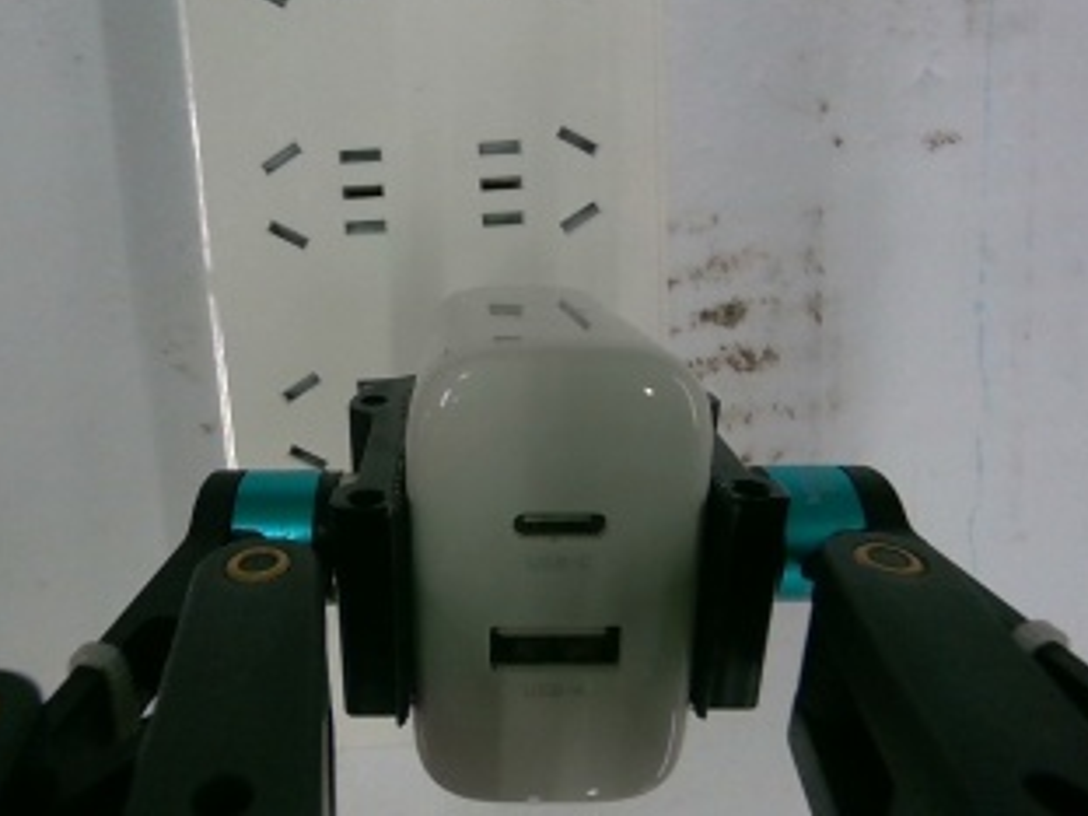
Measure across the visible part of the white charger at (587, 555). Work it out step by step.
True span ≈ 2.9 cm
Edges: (414, 555), (697, 555)
Span in pixels = 697 - 414 = 283 px
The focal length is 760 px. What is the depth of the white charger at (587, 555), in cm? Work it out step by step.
Depth = focal length × true span / span in pixels = 760 × 2.9 / 283 = 7.8 cm
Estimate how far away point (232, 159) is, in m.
0.137
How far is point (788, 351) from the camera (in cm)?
17.3
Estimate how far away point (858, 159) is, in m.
0.167
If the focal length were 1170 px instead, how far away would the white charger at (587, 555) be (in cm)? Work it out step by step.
Depth = focal length × true span / span in pixels = 1170 × 2.9 / 283 = 12.0 cm
